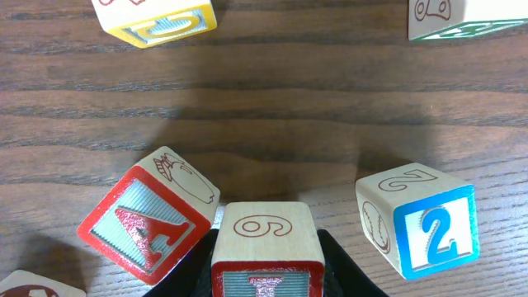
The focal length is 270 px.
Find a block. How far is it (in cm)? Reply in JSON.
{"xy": [151, 219], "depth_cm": 8.3}
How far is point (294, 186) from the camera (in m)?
0.114
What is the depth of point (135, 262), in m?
0.084
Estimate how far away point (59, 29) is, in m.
0.095
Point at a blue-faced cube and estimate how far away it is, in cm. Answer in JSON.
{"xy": [415, 200], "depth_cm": 8.8}
